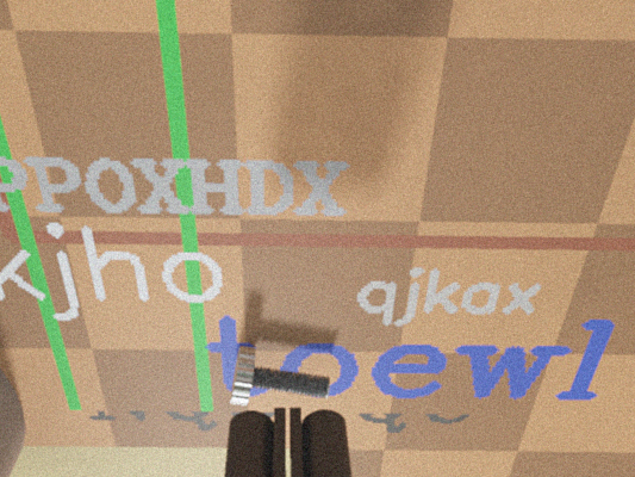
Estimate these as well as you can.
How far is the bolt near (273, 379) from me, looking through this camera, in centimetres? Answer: Roughly 14.5 centimetres
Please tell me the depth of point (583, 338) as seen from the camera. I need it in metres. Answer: Roughly 0.153 metres
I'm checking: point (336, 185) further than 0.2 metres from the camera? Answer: No
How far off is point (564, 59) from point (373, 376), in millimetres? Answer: Roughly 91 millimetres
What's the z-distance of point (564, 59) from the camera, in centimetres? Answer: Roughly 11.3 centimetres
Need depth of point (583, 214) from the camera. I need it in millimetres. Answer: Roughly 132 millimetres
